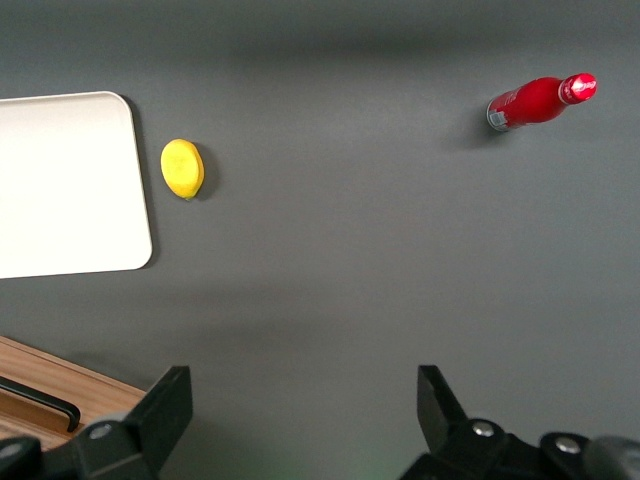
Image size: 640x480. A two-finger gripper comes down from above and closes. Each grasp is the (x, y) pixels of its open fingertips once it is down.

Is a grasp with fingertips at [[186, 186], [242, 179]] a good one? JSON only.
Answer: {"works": false, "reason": "finger_hits_object"}

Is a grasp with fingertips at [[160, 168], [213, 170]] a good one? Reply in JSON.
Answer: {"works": true}

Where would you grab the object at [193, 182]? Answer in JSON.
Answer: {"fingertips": [[158, 164], [215, 172]]}

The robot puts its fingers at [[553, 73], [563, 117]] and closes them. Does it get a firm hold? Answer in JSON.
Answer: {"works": true}

